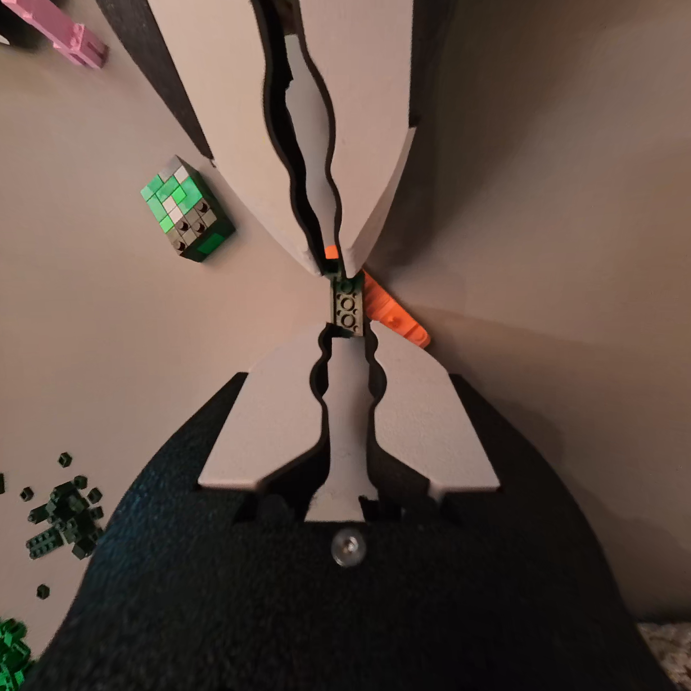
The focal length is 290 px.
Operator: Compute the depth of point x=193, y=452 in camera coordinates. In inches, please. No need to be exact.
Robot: about 3 inches
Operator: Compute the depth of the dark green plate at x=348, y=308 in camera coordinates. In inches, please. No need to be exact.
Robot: about 5 inches
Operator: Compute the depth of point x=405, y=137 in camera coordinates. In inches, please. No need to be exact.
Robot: about 3 inches
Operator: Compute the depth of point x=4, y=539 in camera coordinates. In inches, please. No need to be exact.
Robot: about 9 inches
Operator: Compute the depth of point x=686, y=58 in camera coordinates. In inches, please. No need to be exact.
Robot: about 5 inches
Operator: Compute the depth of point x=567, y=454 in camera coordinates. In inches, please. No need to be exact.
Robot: about 5 inches
